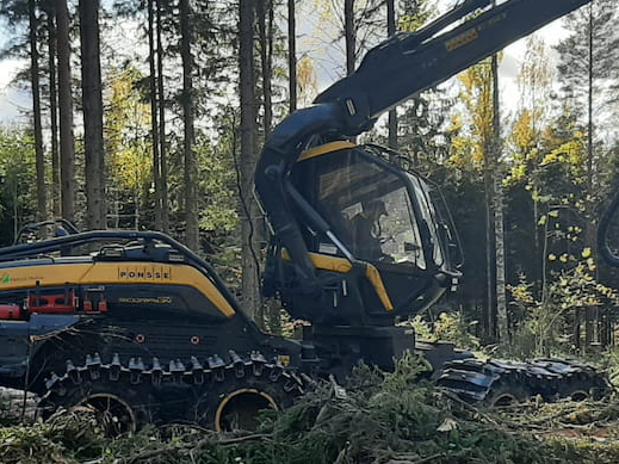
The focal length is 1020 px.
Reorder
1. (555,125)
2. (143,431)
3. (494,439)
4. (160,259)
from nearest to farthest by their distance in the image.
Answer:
(494,439) < (143,431) < (160,259) < (555,125)

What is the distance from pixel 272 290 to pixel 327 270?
0.77 m

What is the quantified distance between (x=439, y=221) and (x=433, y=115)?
50.1ft

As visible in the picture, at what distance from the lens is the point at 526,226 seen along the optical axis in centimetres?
4200

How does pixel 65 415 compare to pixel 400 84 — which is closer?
pixel 65 415

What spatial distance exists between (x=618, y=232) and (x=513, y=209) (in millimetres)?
4747

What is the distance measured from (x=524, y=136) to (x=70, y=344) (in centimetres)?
2374

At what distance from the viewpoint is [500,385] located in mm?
9799

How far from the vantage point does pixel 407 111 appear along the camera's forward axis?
2522cm

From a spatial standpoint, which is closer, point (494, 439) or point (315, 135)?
point (494, 439)

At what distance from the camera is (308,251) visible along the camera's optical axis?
1004 centimetres

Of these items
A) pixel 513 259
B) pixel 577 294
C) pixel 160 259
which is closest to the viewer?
pixel 160 259

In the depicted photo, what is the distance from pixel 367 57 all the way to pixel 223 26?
545 inches

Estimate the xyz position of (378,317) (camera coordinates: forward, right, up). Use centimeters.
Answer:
(997, 68, -85)

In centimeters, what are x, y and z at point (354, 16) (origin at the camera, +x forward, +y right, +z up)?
(2099, 91, 436)

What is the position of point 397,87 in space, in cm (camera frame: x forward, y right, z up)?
(1064, 91, 148)

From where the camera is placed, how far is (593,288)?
23879 millimetres

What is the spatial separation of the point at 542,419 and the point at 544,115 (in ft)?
90.8

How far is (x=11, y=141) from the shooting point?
45106 millimetres

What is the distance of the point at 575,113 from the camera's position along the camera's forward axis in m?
37.0

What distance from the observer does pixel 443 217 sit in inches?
415

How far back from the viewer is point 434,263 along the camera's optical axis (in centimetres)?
1003

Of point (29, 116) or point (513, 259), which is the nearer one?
point (29, 116)
